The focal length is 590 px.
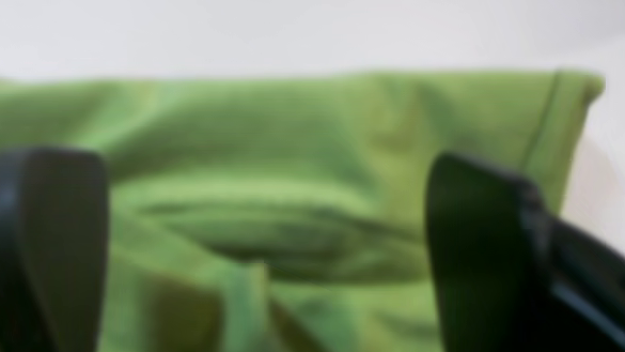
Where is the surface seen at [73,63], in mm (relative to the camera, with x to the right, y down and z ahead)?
(-67, -31, 162)

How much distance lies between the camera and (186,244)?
0.127 m

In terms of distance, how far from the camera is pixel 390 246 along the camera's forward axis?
136 mm

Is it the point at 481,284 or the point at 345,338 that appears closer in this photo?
the point at 481,284

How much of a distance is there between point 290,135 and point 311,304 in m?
0.040

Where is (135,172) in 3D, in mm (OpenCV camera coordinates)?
(-41, -1, 133)

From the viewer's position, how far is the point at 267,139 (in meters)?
0.140

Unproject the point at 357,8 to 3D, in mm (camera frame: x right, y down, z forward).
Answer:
(13, -52, 191)

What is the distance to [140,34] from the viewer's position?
0.170 meters

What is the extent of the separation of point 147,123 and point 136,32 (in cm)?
4.8

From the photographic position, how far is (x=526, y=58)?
200mm

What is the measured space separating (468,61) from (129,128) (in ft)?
0.367

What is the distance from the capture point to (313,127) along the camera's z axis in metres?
0.141

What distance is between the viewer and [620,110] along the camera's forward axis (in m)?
0.202

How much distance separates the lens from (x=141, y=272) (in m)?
0.120

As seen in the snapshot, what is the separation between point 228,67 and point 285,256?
67 millimetres

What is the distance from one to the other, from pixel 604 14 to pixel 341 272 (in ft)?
0.469

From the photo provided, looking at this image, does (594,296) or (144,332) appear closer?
(594,296)

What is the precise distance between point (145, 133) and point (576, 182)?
13.2 cm

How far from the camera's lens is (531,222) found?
78 mm

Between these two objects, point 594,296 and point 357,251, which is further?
point 357,251
